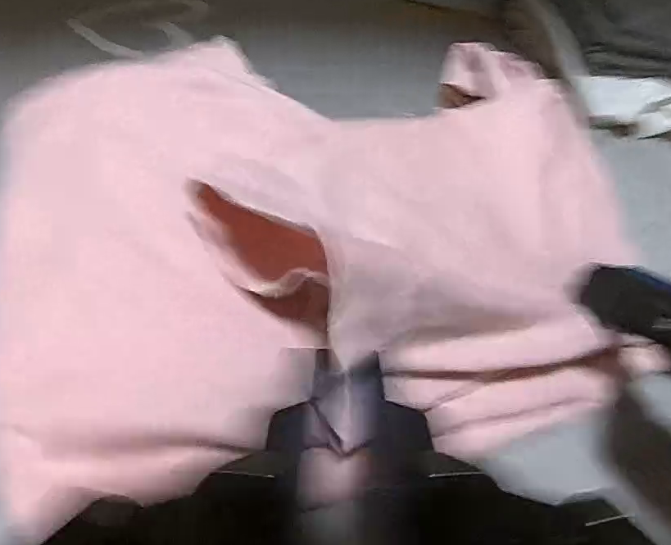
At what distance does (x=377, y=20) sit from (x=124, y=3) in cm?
22.7

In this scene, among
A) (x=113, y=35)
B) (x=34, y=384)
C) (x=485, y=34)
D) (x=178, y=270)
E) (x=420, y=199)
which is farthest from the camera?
(x=485, y=34)

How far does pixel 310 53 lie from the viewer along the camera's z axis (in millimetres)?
336

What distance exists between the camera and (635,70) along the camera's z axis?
1.102 ft

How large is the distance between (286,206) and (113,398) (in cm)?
7.2

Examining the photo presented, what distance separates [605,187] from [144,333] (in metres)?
0.202

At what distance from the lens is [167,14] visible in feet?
1.153

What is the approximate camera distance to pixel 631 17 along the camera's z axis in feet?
1.061

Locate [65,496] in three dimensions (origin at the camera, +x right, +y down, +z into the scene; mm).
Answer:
(-67, 57, 105)

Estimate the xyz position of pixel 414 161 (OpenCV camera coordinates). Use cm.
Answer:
(2.7, -3.8, 17.1)

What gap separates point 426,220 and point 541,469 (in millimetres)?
92

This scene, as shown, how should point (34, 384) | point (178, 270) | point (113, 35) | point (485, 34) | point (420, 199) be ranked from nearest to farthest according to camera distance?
1. point (34, 384)
2. point (178, 270)
3. point (420, 199)
4. point (113, 35)
5. point (485, 34)

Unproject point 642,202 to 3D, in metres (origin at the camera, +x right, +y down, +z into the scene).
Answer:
(0.200, -0.042, 0.282)

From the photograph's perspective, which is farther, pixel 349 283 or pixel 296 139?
pixel 296 139

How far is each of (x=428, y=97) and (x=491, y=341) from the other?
216 millimetres

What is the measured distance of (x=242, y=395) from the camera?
0.129 metres

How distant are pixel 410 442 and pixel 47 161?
14.6cm

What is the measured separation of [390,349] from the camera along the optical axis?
0.145 meters

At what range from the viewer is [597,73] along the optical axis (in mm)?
342

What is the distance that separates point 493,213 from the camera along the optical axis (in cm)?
17.0

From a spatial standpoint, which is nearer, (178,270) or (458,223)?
(178,270)

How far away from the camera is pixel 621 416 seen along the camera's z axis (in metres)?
0.168

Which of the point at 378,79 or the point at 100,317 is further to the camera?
the point at 378,79
